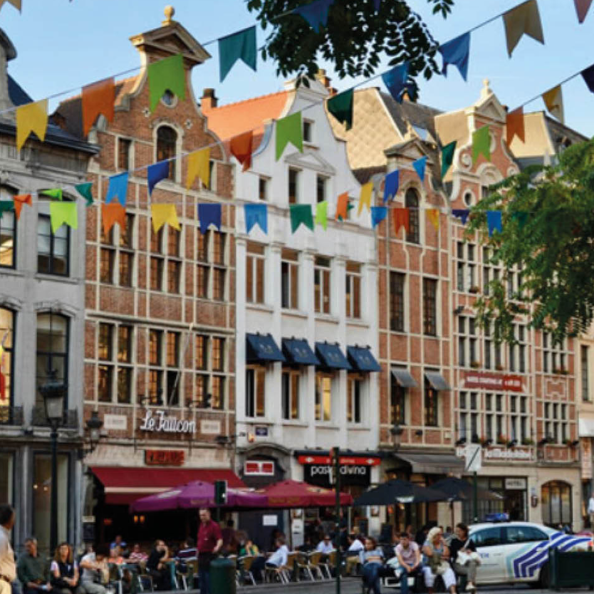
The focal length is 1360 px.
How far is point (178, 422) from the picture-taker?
125ft

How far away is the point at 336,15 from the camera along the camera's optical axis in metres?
11.5

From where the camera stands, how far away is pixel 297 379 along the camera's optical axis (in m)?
42.7

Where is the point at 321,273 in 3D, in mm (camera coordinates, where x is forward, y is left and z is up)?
(43854, -780, 759)

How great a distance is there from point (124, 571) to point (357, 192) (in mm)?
20062

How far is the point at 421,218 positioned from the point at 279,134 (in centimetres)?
3248

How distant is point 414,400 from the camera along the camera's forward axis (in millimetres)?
46442

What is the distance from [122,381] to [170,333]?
7.43 feet

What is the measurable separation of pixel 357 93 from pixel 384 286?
977 cm

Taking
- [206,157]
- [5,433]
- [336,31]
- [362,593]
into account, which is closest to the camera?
[336,31]

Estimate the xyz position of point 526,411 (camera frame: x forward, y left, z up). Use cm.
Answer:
(5171, -879, -438)

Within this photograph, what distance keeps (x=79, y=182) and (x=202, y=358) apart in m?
6.47

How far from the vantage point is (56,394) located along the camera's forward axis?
1002 inches

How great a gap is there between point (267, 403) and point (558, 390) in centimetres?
1677

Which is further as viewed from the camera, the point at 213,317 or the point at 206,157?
the point at 213,317

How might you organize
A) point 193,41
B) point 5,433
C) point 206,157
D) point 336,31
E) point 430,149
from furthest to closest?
point 430,149
point 193,41
point 5,433
point 206,157
point 336,31

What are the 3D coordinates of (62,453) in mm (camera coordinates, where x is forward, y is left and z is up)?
(35386, 6089, -4069)

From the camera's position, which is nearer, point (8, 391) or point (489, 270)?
point (8, 391)

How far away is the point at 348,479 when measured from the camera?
43.1m

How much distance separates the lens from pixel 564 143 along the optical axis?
58790 millimetres

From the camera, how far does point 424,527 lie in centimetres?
3949

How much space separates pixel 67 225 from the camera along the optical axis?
36729 mm

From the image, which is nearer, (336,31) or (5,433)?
(336,31)
